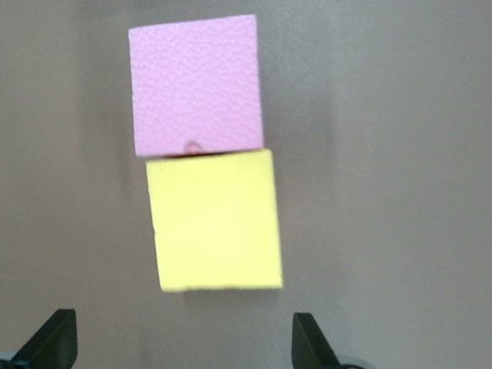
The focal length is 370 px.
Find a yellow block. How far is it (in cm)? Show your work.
Pixel: (212, 202)
Opposite edges: (208, 156), (221, 287)
Apparent size = √((221 − 208)² + (287 − 156)²) = 132 px
Physical size ≈ 6.3 cm
Depth = focal length × physical size / apparent size = 370 × 6.3 / 132 = 17.7 cm
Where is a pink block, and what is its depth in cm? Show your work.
Pixel: (196, 84)
Opposite edges: (192, 22), (199, 152)
Apparent size = √((199 − 192)² + (152 − 22)²) = 130 px
Physical size ≈ 5.9 cm
Depth = focal length × physical size / apparent size = 370 × 5.9 / 130 = 16.8 cm
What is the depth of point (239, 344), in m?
0.237
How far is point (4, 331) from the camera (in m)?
0.268
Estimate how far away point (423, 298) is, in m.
0.215
